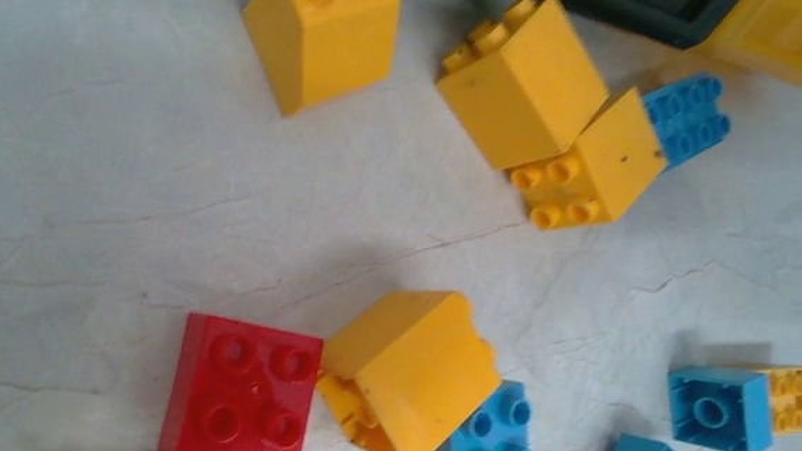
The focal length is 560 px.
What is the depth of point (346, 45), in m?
0.143
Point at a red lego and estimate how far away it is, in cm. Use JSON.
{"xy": [245, 377], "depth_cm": 13.3}
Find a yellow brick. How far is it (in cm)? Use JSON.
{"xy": [525, 88], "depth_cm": 16.3}
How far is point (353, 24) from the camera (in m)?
0.140
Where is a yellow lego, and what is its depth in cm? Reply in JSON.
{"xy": [409, 369], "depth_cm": 14.2}
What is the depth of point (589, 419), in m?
0.222
